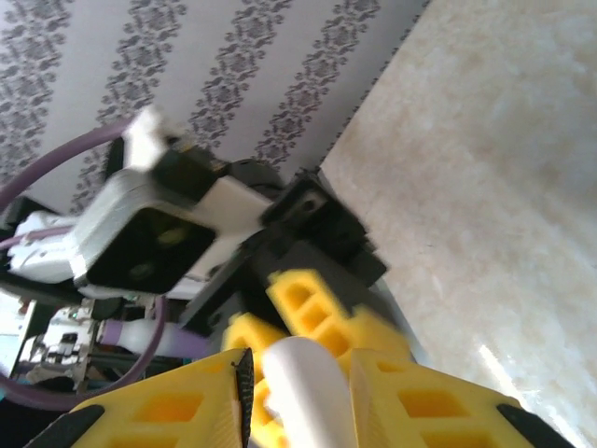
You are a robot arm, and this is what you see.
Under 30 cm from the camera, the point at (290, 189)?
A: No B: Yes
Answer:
B
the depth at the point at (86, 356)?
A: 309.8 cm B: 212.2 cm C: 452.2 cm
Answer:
A
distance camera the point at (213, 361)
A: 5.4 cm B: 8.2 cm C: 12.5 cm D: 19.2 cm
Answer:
B
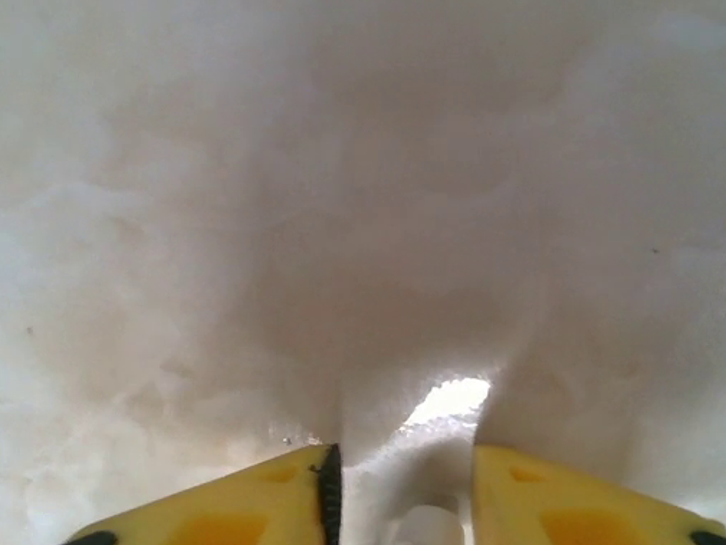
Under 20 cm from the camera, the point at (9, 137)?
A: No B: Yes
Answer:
B
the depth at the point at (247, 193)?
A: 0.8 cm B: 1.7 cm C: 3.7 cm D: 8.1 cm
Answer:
D
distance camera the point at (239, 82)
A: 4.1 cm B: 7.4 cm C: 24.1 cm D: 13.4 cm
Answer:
B
